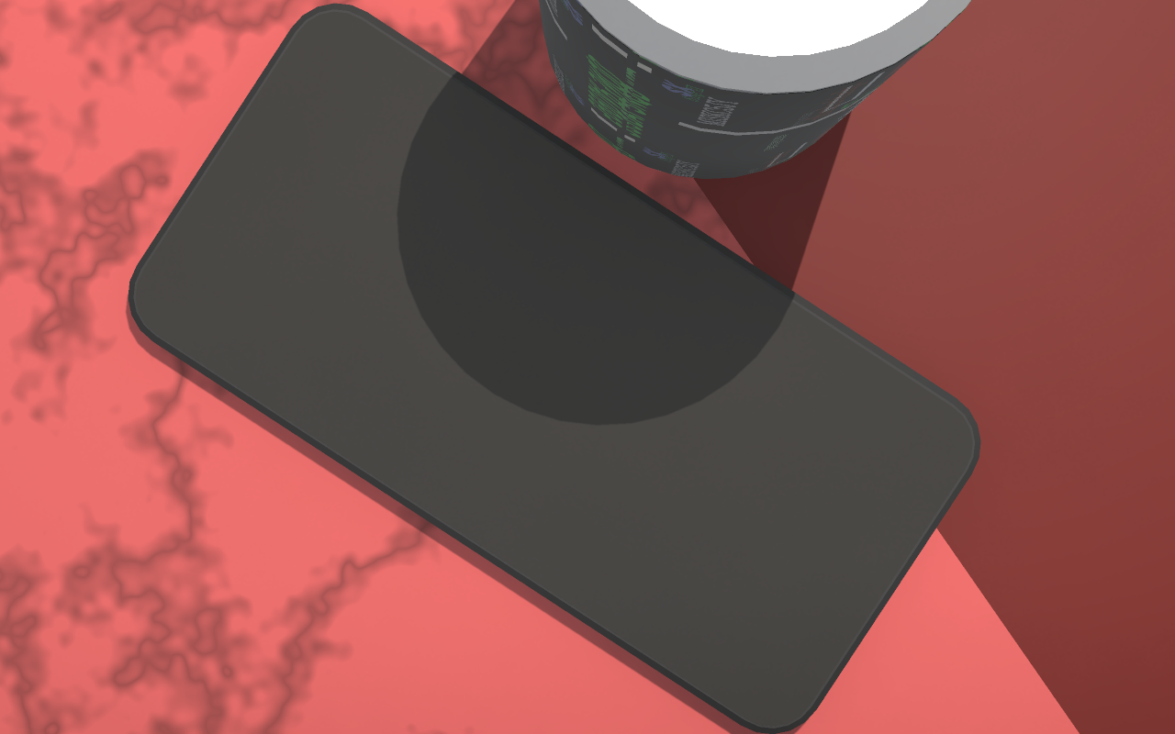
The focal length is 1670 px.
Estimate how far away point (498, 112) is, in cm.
32.5
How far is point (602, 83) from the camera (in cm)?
26.1
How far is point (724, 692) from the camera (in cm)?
32.7
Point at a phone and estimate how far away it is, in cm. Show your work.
Location: (553, 369)
Edge pixels: (214, 146), (894, 591)
Apparent size = √((894 − 214)² + (591 − 146)²) = 813 px
Physical size ≈ 15.8 cm
Depth = focal length × physical size ÷ apparent size = 1670 × 15.8 ÷ 813 = 32.5 cm
